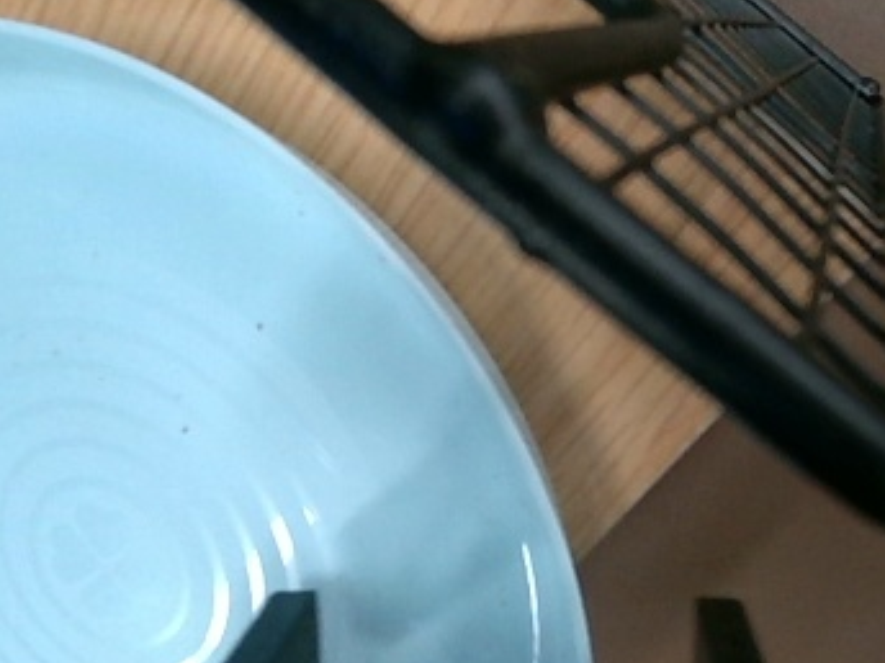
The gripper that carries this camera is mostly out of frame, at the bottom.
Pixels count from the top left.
<question>How far across, left or right, is the pale blue plate at (57, 433) from the jaws? Round it.</question>
<answer>7 centimeters left</answer>
<question>What's the camera depth reading for the pale blue plate at (57, 433)? Round it.</question>
<answer>16 centimeters</answer>
